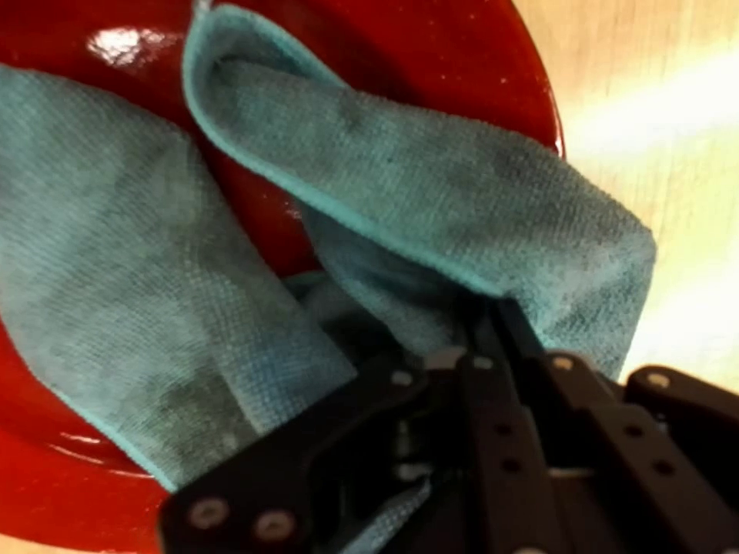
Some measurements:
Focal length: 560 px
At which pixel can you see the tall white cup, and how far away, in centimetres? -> No tall white cup in view, so I can't say.
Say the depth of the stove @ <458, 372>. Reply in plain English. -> This photo doesn't show any stove.
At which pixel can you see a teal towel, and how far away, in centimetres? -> <103, 231>, 16.3 cm
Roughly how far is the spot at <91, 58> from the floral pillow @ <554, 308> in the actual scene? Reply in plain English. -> I can't find the floral pillow in this picture.
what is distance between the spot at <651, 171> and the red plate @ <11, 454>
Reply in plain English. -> About 27.2 cm, straight-line.
